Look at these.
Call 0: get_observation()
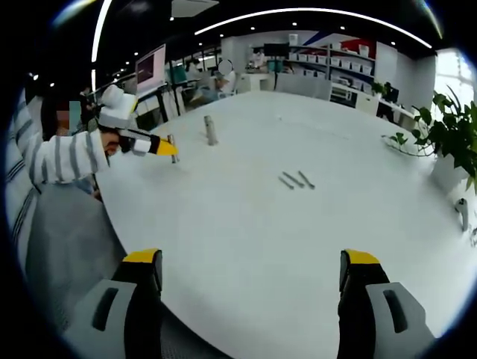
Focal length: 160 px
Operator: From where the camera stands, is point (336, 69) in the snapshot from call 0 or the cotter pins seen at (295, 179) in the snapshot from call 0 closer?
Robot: the cotter pins seen at (295, 179) in the snapshot from call 0
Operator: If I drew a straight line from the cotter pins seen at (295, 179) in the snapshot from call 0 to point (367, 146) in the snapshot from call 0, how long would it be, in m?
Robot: about 0.325m
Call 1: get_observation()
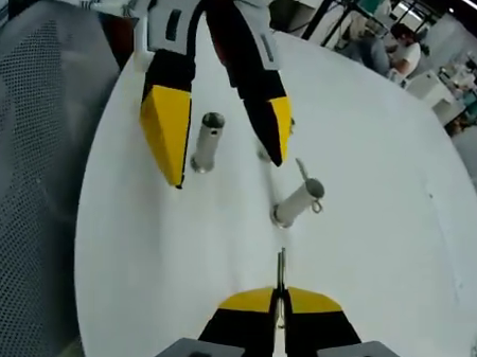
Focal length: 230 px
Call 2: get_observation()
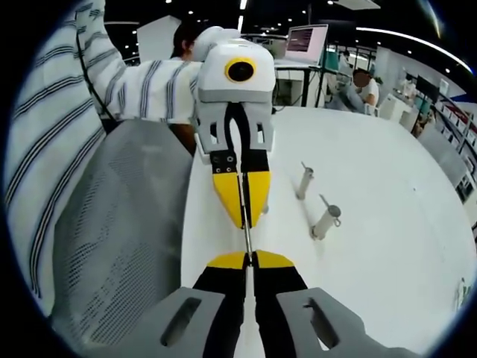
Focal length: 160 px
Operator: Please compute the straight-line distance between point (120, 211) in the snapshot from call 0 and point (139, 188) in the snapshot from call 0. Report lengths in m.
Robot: about 0.071m
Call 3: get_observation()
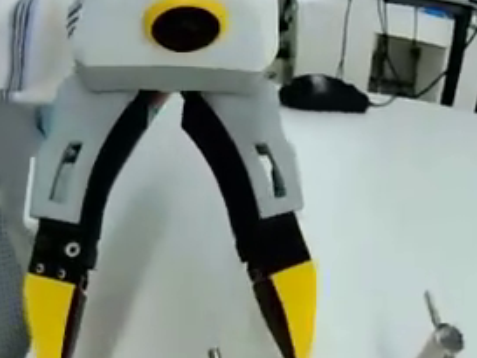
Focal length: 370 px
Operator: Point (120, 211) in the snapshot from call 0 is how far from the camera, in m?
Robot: about 0.244m
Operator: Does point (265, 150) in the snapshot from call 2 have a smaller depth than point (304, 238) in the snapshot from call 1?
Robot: yes
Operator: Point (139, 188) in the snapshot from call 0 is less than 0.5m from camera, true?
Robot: yes
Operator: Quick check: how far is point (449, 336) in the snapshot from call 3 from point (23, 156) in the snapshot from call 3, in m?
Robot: about 0.271m
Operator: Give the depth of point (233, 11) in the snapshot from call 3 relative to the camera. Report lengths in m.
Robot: about 0.110m
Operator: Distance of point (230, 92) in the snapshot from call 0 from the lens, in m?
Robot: about 2.203m
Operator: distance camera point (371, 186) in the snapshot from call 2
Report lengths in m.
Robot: about 0.275m
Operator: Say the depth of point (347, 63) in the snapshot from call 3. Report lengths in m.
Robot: about 1.849m
